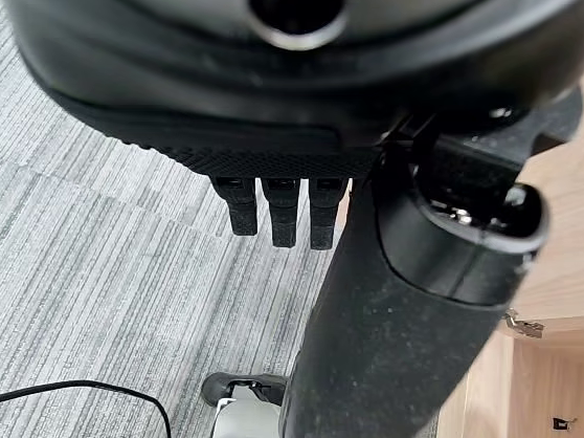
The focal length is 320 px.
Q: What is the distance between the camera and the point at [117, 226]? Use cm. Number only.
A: 61.0
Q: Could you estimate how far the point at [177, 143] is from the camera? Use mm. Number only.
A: 66
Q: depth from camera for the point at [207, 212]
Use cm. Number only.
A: 65.0
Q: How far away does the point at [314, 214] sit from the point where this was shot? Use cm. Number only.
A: 15.4
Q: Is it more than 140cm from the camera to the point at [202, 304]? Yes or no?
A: No.
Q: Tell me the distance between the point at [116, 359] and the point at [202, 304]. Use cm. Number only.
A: 16.0
